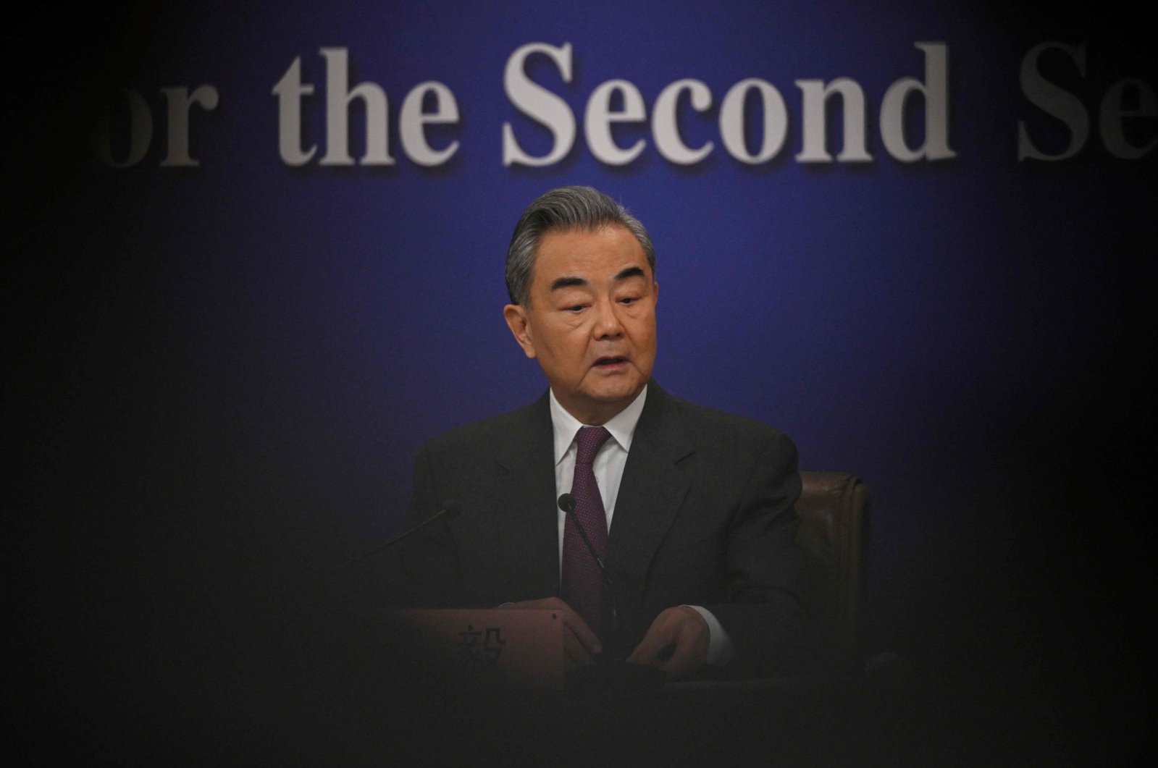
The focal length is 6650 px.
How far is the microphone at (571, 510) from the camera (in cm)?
747.0
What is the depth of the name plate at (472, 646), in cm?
733.0
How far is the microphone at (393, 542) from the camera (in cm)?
750.7
